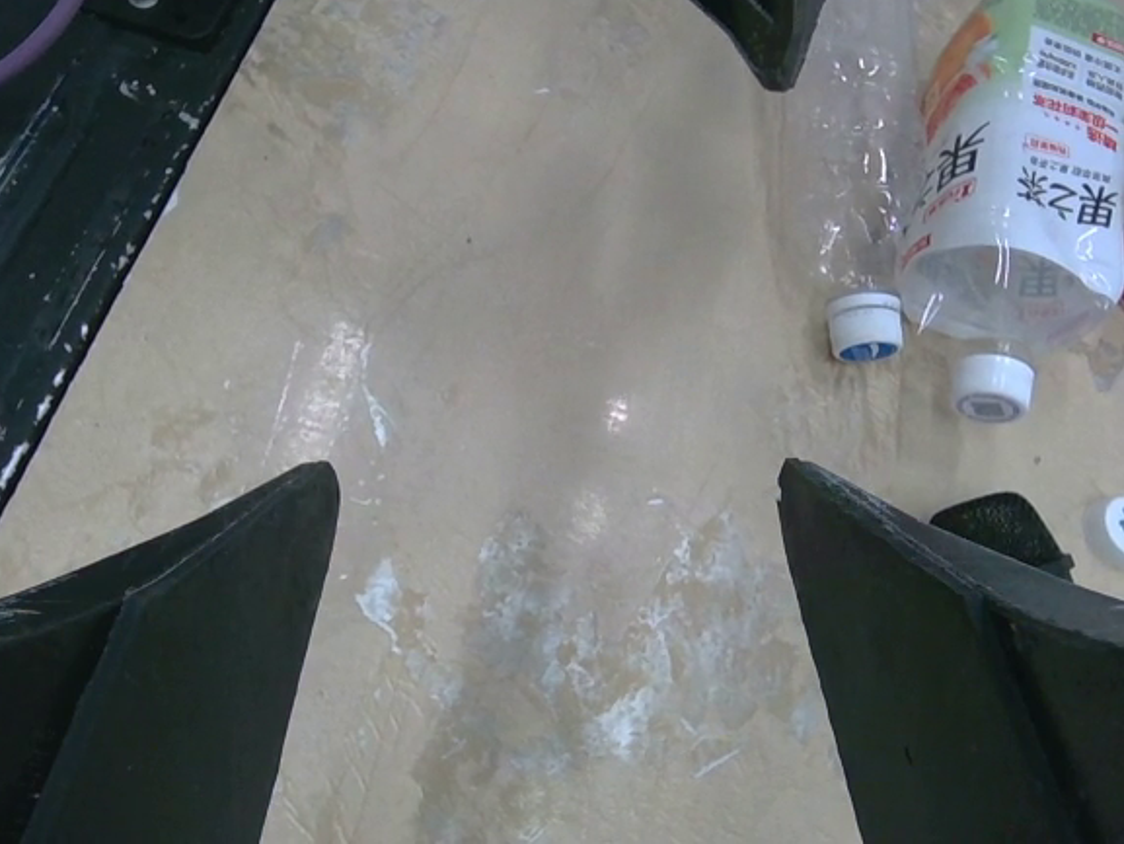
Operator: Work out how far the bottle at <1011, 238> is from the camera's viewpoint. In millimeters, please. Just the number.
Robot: 307
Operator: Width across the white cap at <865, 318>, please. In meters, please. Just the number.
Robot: 0.030
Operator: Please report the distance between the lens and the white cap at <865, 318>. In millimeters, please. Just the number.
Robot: 330
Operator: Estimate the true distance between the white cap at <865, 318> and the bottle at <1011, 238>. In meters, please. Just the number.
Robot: 0.064
